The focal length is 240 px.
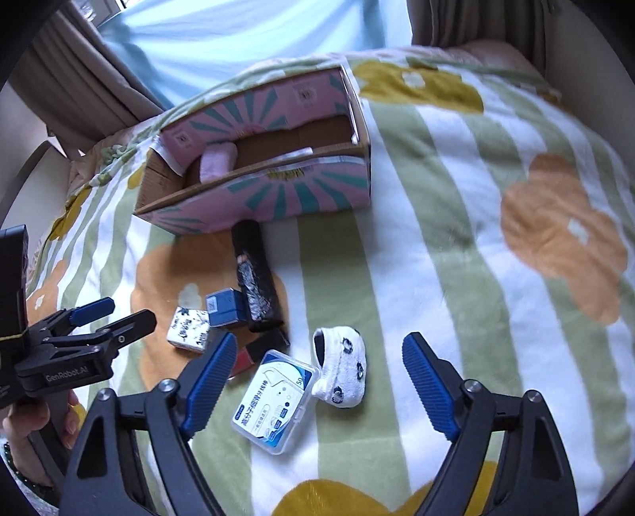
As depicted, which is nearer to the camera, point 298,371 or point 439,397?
point 439,397

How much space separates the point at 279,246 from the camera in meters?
0.294

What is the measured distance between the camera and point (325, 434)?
18.3 cm

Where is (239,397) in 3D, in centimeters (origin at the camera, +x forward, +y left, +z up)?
(22.2, 8.3, -13.3)

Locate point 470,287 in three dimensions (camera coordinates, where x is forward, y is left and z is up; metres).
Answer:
(0.220, -0.160, -0.018)

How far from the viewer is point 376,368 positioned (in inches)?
8.12

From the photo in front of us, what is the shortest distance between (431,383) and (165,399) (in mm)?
97

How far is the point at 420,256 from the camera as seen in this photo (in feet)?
0.813

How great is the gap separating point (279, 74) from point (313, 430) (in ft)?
2.177

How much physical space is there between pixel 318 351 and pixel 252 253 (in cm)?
14.1

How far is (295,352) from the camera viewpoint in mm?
234

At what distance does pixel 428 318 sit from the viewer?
21.6cm

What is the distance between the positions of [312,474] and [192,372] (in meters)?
0.167

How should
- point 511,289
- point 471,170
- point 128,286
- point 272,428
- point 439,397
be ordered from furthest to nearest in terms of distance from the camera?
point 128,286 → point 471,170 → point 511,289 → point 272,428 → point 439,397

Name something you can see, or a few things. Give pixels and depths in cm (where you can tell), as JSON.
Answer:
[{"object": "pink cardboard box", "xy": [277, 195], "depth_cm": 26.5}, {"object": "white baby sock", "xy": [341, 367], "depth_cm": 18.3}, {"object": "tissue pack", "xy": [188, 332], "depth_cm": 24.4}, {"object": "long black package", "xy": [255, 282], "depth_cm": 25.4}, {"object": "blue box", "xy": [222, 308], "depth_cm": 23.8}, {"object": "clear floss case", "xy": [275, 401]}]

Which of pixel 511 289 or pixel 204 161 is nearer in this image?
pixel 511 289

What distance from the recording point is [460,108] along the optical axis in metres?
0.298

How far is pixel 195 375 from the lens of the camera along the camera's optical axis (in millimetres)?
77
